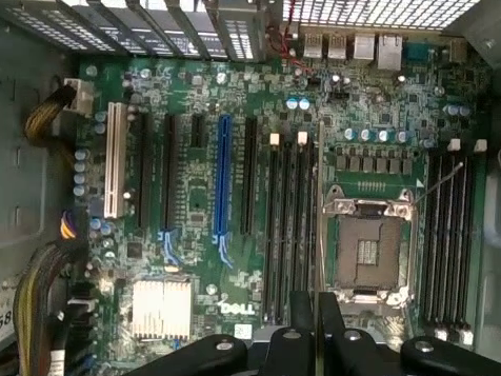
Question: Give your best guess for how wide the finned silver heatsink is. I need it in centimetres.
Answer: Probably around 4.6 centimeters.

